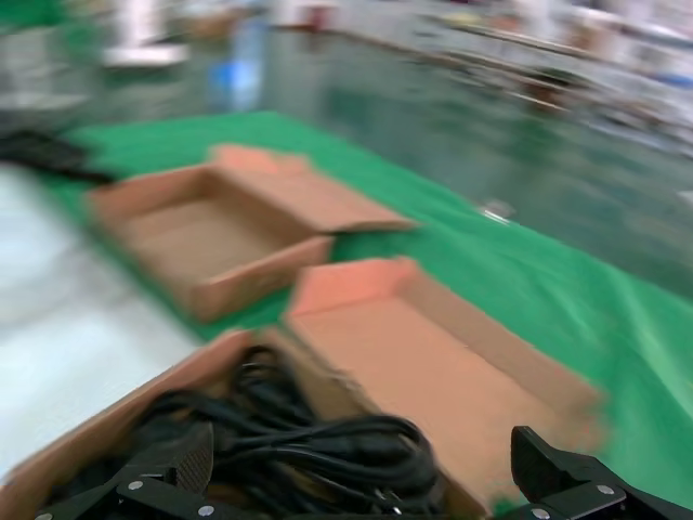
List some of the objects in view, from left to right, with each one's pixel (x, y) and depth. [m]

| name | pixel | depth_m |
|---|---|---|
| black cable | [47, 153] | 0.418 |
| brown cardboard box | [231, 231] | 0.591 |
| black cable | [272, 446] | 0.284 |
| brown cardboard box | [416, 350] | 0.435 |

